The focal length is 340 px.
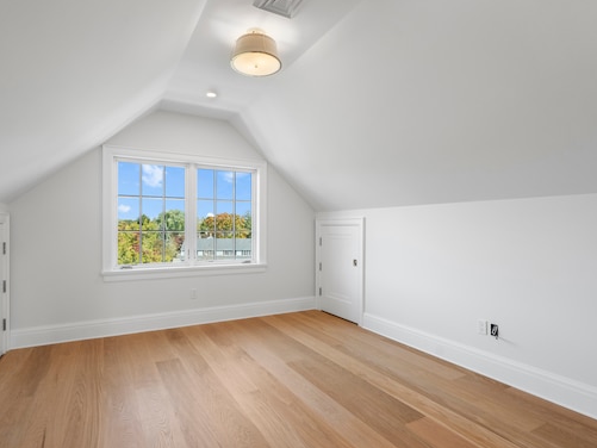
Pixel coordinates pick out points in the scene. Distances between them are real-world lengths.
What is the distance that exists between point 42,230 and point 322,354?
298 cm

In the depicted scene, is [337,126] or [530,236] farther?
[337,126]

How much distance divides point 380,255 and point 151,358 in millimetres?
2546

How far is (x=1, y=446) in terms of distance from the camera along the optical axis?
5.77ft

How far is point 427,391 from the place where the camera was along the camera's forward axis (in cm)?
251

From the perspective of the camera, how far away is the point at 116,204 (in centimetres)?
369

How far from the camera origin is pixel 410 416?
2.16 meters

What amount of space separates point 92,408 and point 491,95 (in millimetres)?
3168

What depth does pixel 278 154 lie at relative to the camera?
4.16 m

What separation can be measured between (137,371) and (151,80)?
7.59ft

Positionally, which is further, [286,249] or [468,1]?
[286,249]

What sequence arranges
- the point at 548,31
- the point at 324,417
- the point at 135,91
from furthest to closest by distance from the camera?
1. the point at 135,91
2. the point at 324,417
3. the point at 548,31

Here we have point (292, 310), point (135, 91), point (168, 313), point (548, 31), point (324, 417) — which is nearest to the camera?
point (548, 31)

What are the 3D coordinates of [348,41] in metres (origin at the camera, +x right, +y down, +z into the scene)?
(0.33, -1.23, 2.32)

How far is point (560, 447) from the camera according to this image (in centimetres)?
189

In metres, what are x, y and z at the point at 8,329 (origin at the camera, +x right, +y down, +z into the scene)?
(-2.70, 0.98, 3.05)

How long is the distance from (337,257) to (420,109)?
2425mm

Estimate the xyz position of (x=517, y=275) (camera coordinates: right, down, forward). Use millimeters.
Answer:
(1661, 396, 2658)

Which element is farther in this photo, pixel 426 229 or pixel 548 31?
pixel 426 229

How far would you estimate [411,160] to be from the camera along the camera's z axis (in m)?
2.92

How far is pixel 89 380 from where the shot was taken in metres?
2.52

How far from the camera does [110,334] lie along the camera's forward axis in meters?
3.51

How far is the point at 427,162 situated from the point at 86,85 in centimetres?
246
